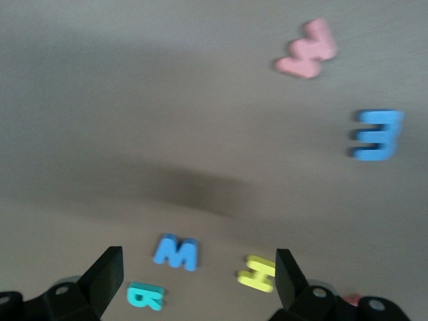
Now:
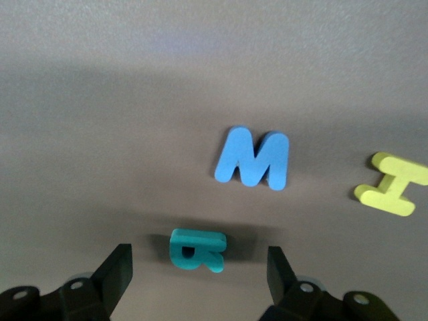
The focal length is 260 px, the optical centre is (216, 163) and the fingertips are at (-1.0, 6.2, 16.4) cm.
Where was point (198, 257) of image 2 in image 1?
[145, 301]
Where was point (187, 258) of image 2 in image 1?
[138, 300]
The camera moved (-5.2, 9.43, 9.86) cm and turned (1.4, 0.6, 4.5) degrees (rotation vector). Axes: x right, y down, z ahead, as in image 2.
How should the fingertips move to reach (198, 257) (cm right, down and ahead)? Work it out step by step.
Same point in image 1: (145, 301)
Lens distortion: small
With the camera's turn undone = (145, 301) rotated by (-1.4, -0.6, -4.5) degrees = (153, 315)
Parallax in y = 315 - 257 = 58 px
Pixels from centre = 315 - 163 = 152 px
Depth = (focal length · move down - pixels from centre · move ahead) / parallax = (260 · 9.43 - 152 · 9.86) / 58 = (2451.8 - 1498.72) / 58 = 953.08 / 58 = 16.4 cm
Right of the camera = (x - centre x) · depth / focal length = (198 - 216) · 16.4 / 260 = -1.1 cm
Down from the camera = (y - centre y) · depth / focal length = (257 - 163) · 16.4 / 260 = 5.9 cm
From the fingertips = (right, down, depth) - fingertips = (-1.1, 5.9, 16.4) - (-1.0, 6.2, 16.4) = (-0.1, -0.3, 0.0) cm
If I closed now, would that point be between the fingertips? yes
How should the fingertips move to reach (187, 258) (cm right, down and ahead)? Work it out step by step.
Same point in image 1: (138, 300)
Lens distortion: small
With the camera's turn undone = (138, 300) rotated by (-1.4, -0.6, -4.5) degrees = (145, 315)
Parallax in y = 315 - 258 = 57 px
Pixels from centre = 315 - 163 = 152 px
Depth = (focal length · move down - pixels from centre · move ahead) / parallax = (260 · 9.43 - 152 · 9.86) / 57 = (2451.8 - 1498.72) / 57 = 953.08 / 57 = 16.7 cm
Right of the camera = (x - centre x) · depth / focal length = (187 - 216) · 16.7 / 260 = -1.9 cm
Down from the camera = (y - centre y) · depth / focal length = (258 - 163) · 16.7 / 260 = 6.1 cm
From the fingertips = (right, down, depth) - fingertips = (-1.9, 6.1, 16.7) - (-1.0, 6.2, 16.4) = (-0.9, -0.1, 0.3) cm
If I closed now, would that point be between the fingertips? yes
